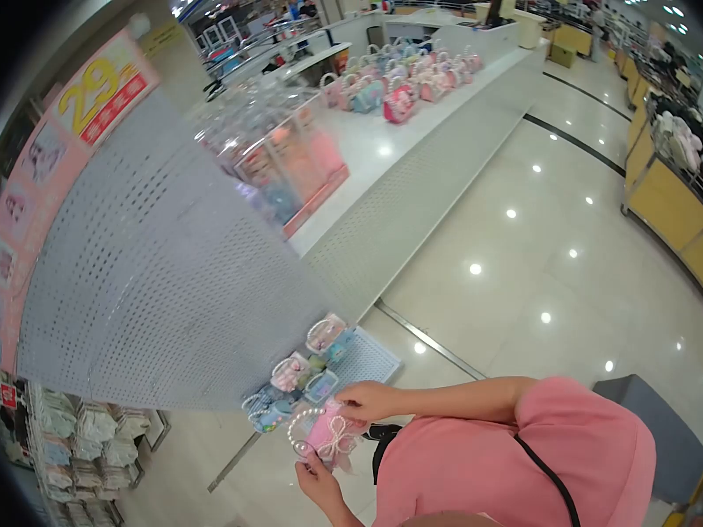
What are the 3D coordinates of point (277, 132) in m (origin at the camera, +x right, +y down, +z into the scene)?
(-0.178, -0.310, 0.566)

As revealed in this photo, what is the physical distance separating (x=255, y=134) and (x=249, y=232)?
22.9cm

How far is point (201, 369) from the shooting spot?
1.976 ft

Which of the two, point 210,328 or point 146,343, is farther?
point 210,328

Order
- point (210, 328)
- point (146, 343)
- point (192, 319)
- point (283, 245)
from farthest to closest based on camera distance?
point (283, 245)
point (210, 328)
point (192, 319)
point (146, 343)

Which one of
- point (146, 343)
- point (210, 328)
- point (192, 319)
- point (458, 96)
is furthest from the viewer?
point (458, 96)

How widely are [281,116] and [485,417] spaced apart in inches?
31.27

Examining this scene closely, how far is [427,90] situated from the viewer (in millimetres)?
968

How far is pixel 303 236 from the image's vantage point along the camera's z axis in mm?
799

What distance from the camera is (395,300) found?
67.43 inches

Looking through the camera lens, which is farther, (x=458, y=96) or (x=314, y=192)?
(x=458, y=96)

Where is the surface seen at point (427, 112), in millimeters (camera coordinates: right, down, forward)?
(302, -641, 968)

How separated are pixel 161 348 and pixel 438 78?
1351 millimetres

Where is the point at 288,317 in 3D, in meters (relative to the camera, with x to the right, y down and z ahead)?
(-0.205, 0.170, 0.842)

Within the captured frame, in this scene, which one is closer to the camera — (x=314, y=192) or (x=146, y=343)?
(x=146, y=343)

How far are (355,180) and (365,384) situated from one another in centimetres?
64.0

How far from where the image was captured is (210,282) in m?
0.521

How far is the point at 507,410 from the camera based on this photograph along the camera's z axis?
1.056 feet

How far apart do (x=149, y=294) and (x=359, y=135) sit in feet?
2.972

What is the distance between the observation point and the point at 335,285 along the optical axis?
1.042 meters

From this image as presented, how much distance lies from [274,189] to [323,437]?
0.588 meters

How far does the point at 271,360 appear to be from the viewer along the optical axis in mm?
868

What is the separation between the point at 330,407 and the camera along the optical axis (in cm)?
46.7
